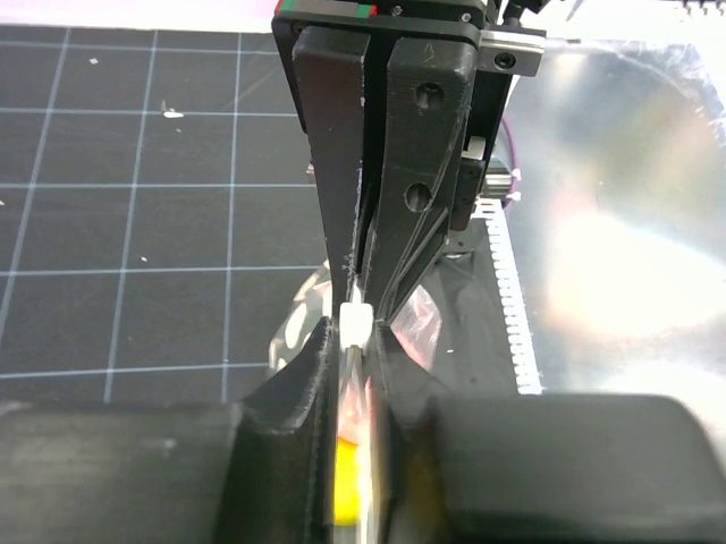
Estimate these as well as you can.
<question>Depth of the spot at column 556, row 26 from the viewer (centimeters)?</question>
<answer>67.5</answer>
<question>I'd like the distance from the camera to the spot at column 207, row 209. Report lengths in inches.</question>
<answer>19.7</answer>
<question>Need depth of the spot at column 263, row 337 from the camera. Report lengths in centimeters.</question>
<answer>45.5</answer>
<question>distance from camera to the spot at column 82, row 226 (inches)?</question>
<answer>18.7</answer>
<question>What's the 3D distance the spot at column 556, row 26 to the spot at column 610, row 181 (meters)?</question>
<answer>0.278</answer>
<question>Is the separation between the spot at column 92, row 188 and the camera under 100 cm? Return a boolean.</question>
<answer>True</answer>
